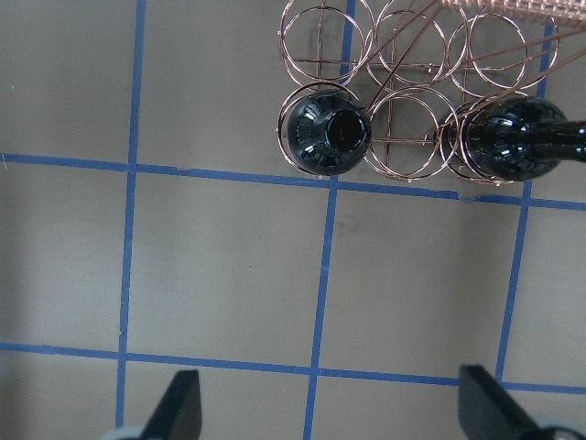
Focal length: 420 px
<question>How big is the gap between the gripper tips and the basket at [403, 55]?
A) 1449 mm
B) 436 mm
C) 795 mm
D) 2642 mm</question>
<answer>B) 436 mm</answer>
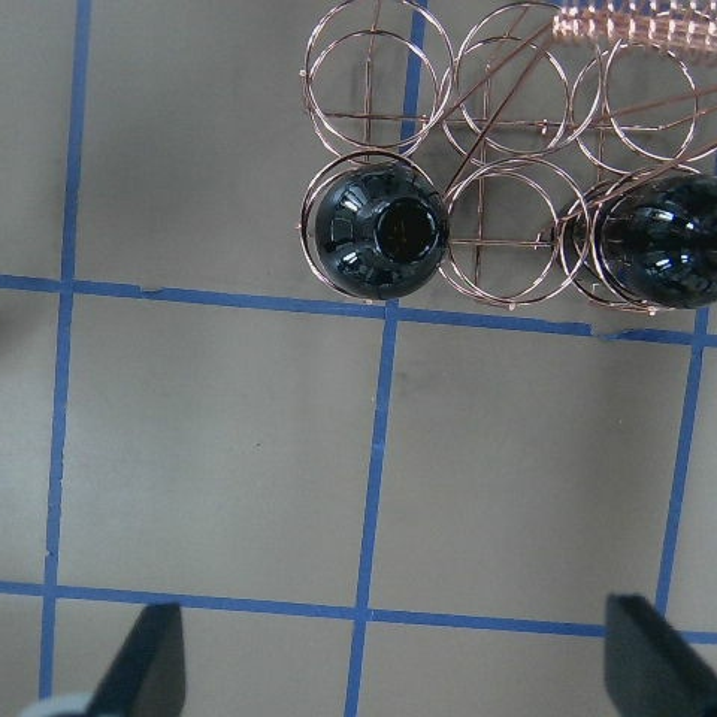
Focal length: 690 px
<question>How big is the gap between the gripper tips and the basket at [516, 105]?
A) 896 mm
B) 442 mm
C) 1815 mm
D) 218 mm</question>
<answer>B) 442 mm</answer>
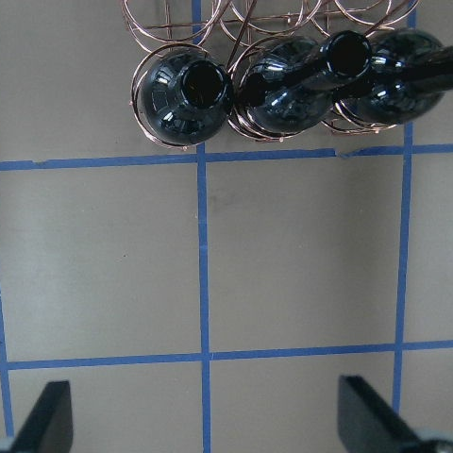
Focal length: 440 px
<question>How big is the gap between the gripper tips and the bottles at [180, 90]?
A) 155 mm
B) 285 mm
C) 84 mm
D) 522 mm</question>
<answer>A) 155 mm</answer>
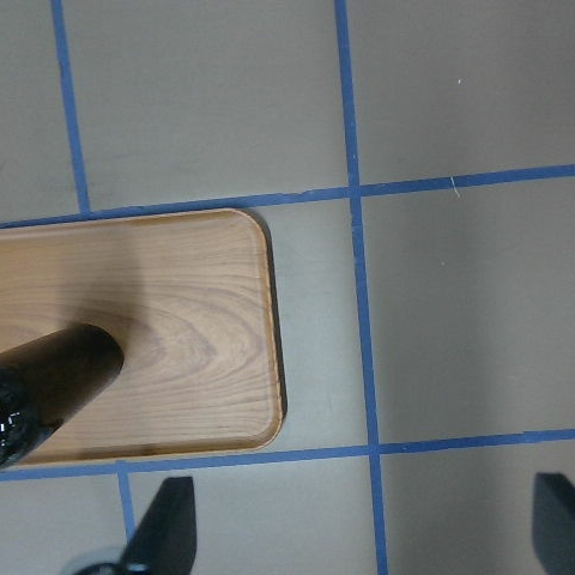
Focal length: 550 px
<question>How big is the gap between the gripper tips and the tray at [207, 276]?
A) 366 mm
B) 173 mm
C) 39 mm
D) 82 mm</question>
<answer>A) 366 mm</answer>
